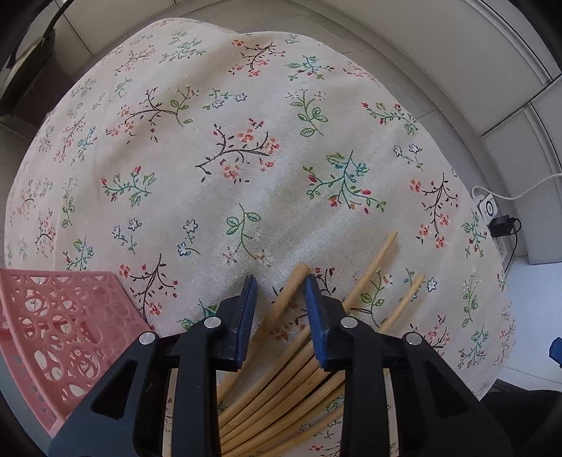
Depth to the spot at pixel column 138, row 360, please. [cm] Around 5.1 cm.
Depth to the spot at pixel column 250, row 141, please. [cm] Around 13.5 cm.
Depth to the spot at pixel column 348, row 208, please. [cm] Around 13.0 cm.
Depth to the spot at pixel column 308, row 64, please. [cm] Around 14.8 cm.
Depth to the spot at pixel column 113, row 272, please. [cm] Around 12.2 cm.
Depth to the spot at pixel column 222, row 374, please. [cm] Around 11.4 cm.
